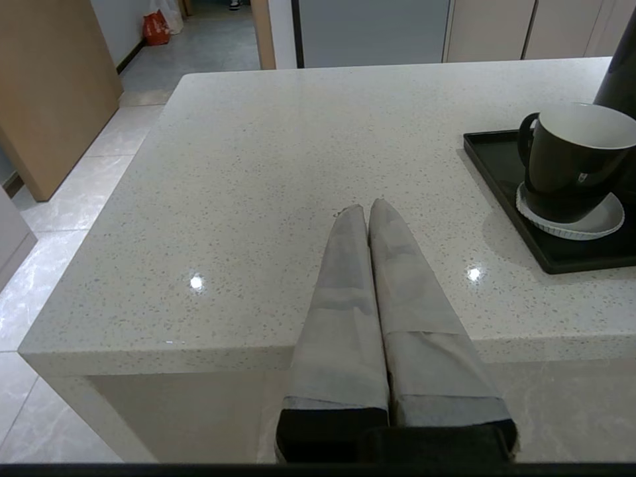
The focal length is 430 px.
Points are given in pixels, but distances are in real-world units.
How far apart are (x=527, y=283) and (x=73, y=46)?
9.624 ft

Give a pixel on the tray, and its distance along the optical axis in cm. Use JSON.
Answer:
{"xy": [499, 173], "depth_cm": 52.4}

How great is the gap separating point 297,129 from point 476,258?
1.136 ft

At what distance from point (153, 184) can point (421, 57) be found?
1.806 m

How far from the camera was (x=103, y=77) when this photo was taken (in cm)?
292.7

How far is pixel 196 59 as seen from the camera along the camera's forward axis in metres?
3.924

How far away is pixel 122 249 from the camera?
18.35 inches

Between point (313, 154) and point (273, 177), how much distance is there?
7.4 cm

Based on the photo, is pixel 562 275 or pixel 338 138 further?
pixel 338 138

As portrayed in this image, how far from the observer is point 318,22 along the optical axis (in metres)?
1.956

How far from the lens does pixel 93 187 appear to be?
91.78 inches

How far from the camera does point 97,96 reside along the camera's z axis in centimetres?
280.7

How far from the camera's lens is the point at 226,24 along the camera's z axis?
15.163ft

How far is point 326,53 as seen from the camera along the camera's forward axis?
205.6 centimetres

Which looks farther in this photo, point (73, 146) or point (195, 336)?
point (73, 146)

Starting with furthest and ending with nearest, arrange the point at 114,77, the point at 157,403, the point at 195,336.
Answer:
the point at 114,77, the point at 157,403, the point at 195,336

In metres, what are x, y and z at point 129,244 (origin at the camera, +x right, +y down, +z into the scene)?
(-0.202, 0.007, 0.471)

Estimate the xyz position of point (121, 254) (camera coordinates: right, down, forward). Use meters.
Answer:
(-0.206, 0.017, 0.461)
